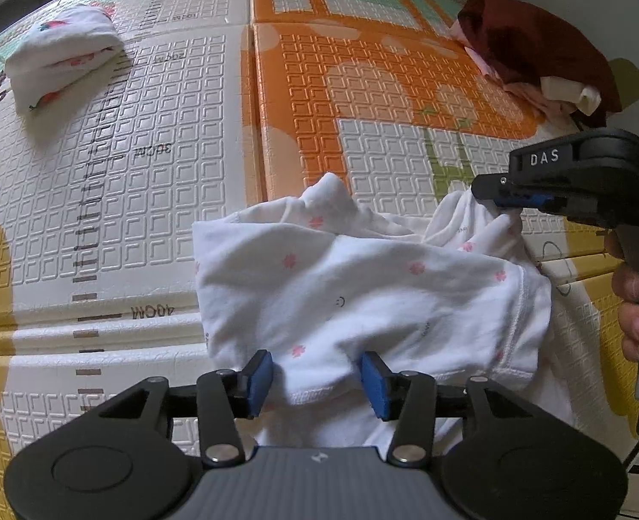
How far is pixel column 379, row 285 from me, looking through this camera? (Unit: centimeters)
16.2
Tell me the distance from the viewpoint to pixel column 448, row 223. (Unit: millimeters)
207
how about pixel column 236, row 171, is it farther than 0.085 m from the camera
yes
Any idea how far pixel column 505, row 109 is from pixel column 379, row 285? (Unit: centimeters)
29.3
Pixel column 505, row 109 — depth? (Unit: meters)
0.293
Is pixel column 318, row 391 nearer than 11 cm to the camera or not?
no
